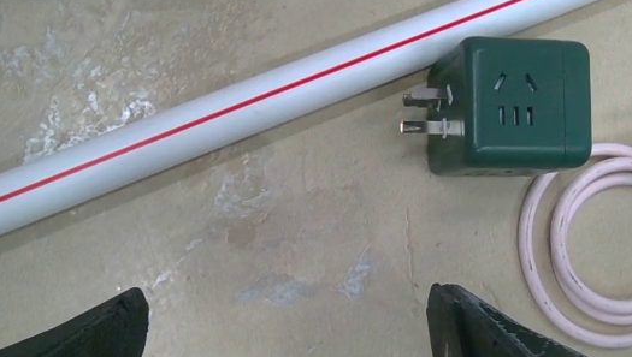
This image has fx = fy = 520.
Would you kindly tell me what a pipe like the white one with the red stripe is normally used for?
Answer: Carrying water or other fluids
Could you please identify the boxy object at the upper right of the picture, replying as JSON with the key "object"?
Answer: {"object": "green cube-shaped plug adapter"}
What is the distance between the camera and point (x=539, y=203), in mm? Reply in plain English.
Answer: Point (x=539, y=203) sits about 276 millimeters away.
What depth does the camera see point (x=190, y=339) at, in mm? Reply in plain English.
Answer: That's 251 millimeters.
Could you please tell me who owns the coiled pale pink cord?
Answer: I'm sorry, but I can't tell who owns the cord from the photo.
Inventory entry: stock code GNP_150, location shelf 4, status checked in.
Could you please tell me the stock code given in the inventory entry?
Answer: The stock code in the entry is GNP_150.
